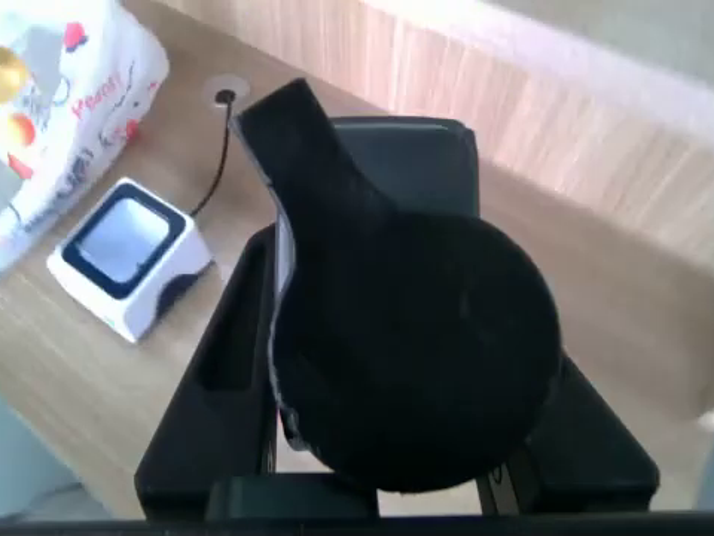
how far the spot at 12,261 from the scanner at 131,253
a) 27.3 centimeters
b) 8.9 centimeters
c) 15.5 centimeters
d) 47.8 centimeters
c) 15.5 centimeters
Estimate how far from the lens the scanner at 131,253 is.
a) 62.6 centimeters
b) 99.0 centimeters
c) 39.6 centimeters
c) 39.6 centimeters
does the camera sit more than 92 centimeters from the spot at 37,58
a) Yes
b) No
b) No
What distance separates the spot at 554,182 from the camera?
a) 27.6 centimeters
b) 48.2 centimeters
b) 48.2 centimeters
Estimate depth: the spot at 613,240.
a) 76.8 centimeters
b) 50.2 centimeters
b) 50.2 centimeters
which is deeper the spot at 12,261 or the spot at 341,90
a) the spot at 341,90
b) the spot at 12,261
a) the spot at 341,90
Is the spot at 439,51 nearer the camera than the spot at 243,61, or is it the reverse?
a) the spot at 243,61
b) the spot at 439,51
b) the spot at 439,51
